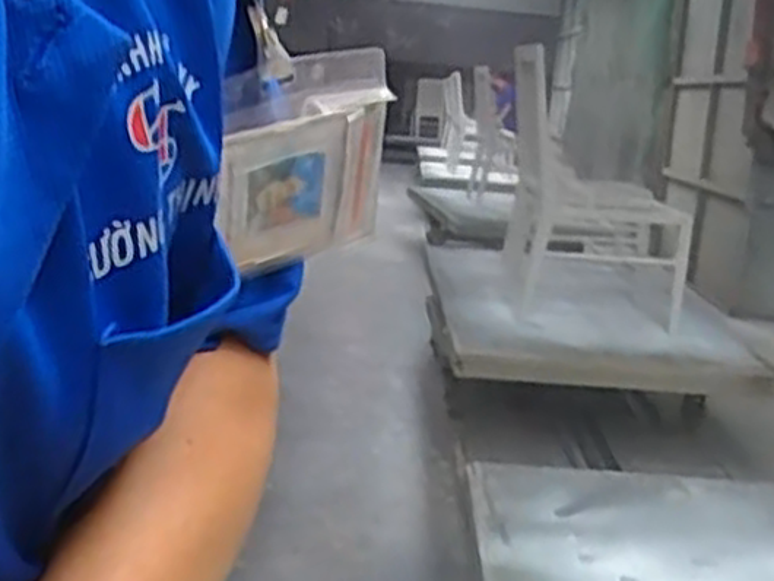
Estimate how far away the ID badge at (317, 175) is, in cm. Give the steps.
Edges: (295, 56), (294, 262)
True size ≈ 8.0 cm
Size in pixels = √((295 − 294)² + (262 − 56)²) = 206 px
Focal length ≈ 1020 px
Distance = focal length × true size / size in pixels = 1020 × 8.0 / 206 = 39.6 cm
